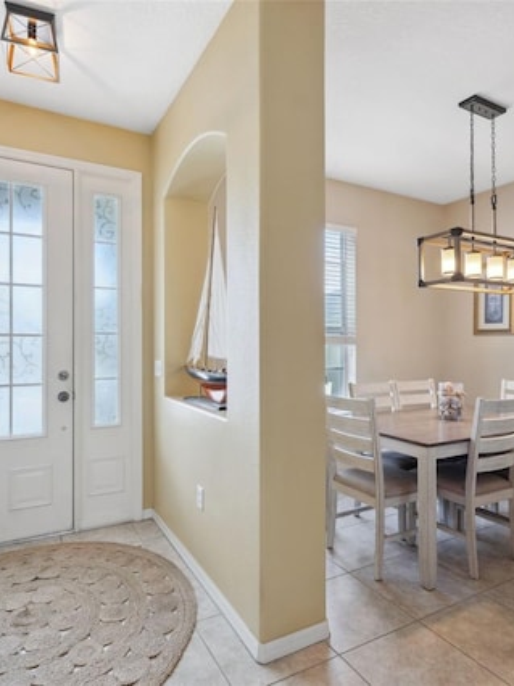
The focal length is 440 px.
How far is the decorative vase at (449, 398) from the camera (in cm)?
292.6
